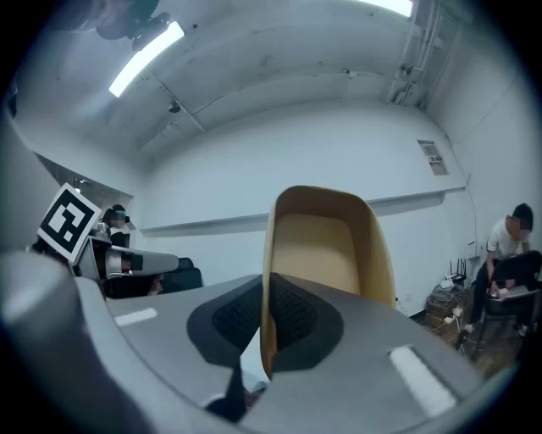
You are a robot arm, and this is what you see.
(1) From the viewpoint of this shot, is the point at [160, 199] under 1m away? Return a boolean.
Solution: false
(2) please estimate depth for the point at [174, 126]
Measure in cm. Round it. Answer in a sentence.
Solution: The depth of the point at [174, 126] is 157cm.
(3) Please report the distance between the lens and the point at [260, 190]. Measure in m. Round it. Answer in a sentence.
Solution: The z-distance from the camera to the point at [260, 190] is 1.33m.
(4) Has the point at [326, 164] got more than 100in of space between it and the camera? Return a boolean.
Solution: false
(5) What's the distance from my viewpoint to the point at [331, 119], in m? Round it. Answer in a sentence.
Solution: From the lens, the point at [331, 119] is about 1.33m away.
